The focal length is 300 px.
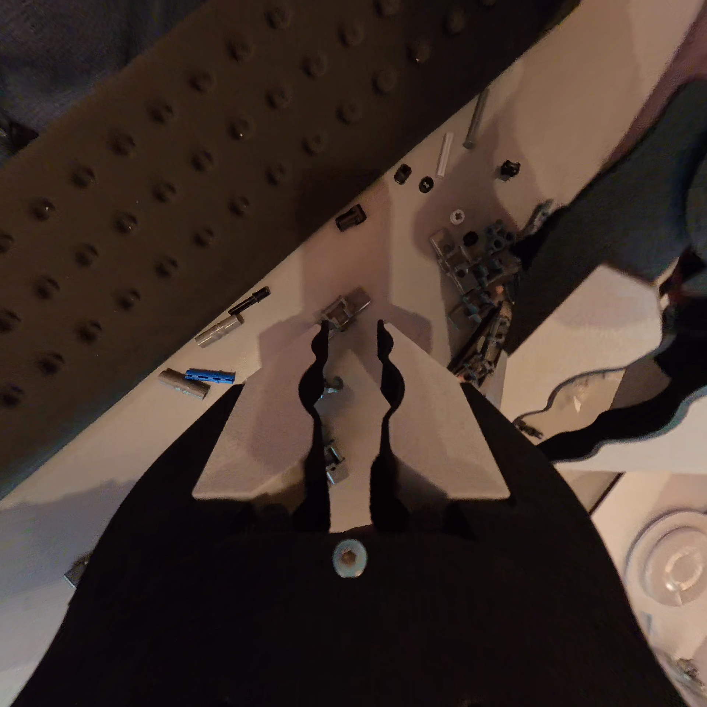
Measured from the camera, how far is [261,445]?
0.240 feet

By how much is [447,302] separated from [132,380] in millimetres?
176

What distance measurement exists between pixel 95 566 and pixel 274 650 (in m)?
0.04

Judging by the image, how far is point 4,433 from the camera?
0.433 feet

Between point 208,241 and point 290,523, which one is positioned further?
point 208,241

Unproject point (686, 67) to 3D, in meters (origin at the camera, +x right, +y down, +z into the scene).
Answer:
(0.078, -0.067, 0.070)

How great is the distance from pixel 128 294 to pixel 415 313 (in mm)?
145

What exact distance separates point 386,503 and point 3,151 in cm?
27.1

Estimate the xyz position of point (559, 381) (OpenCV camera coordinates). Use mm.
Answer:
(70, 10, 100)

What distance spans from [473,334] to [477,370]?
23 millimetres

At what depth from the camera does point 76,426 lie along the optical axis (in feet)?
0.48

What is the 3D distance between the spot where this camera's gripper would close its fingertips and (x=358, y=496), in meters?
0.11

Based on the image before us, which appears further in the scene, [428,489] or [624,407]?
[624,407]

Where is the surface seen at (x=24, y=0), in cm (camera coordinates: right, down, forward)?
(-14.2, -15.3, 12.8)

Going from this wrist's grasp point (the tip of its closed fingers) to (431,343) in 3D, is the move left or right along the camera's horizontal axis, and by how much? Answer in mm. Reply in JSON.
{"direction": "right", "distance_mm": 47}

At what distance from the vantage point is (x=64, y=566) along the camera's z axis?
0.16 metres

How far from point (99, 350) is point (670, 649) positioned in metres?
0.44

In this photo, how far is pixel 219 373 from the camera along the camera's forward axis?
0.16 meters

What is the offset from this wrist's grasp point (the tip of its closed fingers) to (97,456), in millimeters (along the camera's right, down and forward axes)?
(-137, 70, 5)

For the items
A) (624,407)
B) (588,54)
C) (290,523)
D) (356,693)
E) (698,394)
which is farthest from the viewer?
(588,54)

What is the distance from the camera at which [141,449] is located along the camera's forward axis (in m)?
0.16

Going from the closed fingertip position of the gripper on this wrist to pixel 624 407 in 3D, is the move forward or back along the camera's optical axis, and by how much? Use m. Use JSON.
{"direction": "back", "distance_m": 0.043}

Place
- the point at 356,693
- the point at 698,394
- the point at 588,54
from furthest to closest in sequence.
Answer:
the point at 588,54, the point at 698,394, the point at 356,693

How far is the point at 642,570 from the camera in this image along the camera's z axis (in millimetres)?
217

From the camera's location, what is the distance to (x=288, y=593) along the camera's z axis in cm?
4.5

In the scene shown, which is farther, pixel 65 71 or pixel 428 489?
pixel 65 71

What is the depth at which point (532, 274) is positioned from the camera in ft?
0.28
